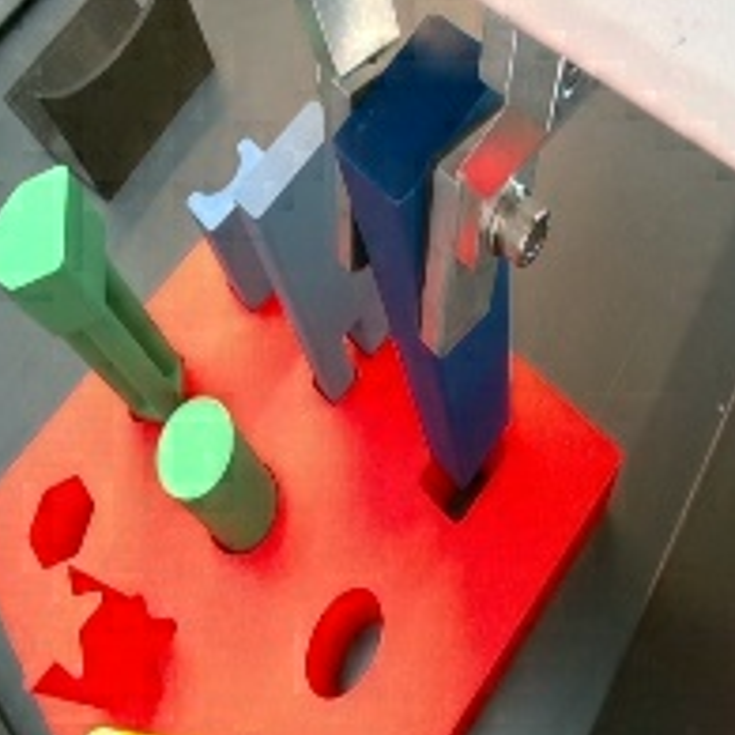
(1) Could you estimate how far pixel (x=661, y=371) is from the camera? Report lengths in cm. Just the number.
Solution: 30.4
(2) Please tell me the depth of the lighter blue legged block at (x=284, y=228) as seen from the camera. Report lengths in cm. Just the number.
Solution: 20.7
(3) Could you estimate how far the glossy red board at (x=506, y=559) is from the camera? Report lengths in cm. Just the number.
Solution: 23.7
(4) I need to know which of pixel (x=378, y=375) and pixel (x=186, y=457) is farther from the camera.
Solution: pixel (x=378, y=375)
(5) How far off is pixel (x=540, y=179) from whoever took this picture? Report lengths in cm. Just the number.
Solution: 36.7
